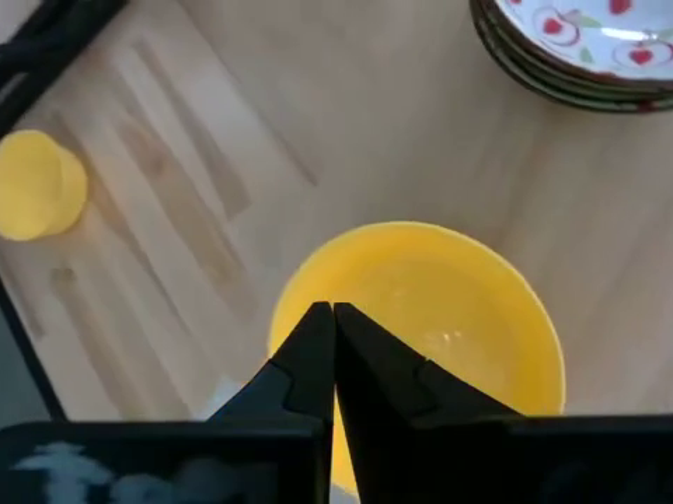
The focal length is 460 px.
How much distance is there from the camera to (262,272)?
424 mm

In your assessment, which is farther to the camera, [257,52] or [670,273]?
[257,52]

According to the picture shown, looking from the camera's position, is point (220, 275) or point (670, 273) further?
point (220, 275)

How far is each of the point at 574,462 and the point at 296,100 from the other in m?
0.42

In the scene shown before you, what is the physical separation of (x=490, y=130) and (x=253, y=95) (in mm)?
268

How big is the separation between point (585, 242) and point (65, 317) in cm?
50.2

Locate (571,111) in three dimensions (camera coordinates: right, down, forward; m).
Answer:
(0.113, -0.068, 0.229)

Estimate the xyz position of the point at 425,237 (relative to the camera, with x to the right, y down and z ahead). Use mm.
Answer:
(38, -6, 200)

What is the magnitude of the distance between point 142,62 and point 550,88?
439 millimetres

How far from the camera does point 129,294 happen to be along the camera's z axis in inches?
18.25

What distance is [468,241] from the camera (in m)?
0.19

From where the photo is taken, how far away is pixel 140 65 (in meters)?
0.47

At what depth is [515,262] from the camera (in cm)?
23.3

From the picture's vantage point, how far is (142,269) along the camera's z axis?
461mm

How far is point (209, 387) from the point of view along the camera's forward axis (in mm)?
433

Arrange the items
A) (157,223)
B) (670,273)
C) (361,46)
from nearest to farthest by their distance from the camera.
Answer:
(670,273)
(361,46)
(157,223)

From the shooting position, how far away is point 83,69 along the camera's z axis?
0.50 metres
